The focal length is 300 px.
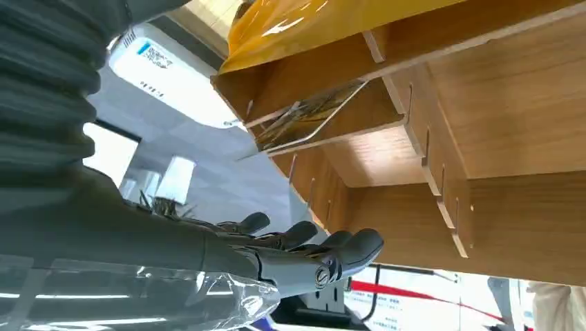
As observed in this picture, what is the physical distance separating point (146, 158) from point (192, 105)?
3172mm

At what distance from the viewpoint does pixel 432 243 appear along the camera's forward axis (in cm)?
19.8

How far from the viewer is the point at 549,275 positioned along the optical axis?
0.152 meters

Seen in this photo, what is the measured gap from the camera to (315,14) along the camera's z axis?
0.130m

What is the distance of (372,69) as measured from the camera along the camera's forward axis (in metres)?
0.124

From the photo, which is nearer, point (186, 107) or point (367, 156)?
point (367, 156)

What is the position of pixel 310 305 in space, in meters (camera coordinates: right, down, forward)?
(0.057, 0.473, 1.014)

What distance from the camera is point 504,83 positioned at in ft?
0.484

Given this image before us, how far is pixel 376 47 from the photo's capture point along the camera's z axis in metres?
0.118

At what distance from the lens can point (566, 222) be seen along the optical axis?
6.17 inches

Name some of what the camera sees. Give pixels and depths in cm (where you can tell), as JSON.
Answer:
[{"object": "box", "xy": [483, 103], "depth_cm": 15.9}, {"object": "yellow sheet", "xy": [312, 23], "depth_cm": 12.9}, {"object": "thin clear-edged card", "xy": [312, 116]}]

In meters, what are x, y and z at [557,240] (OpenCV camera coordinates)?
(0.139, 0.039, 0.156)

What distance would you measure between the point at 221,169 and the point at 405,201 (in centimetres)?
291.3

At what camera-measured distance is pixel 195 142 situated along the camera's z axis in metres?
2.480

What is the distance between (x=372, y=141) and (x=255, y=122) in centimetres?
8.6

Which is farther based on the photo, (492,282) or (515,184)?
(492,282)

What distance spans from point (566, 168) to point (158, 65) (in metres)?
0.282

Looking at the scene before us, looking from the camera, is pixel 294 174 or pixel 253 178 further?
pixel 253 178
